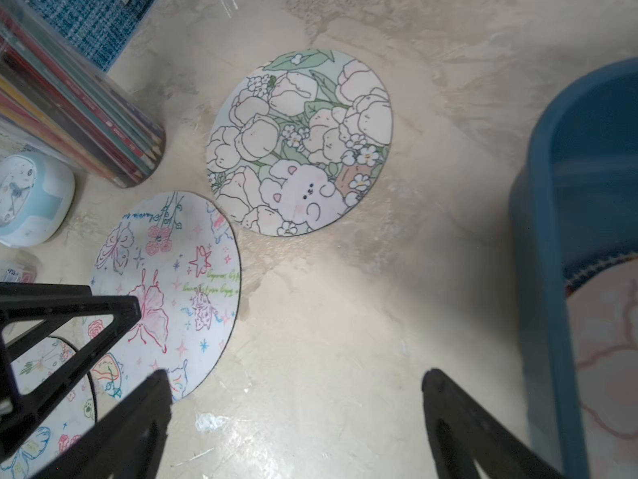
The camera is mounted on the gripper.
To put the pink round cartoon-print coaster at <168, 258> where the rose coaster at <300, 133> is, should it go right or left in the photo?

right

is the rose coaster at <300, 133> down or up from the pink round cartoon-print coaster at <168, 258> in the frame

up

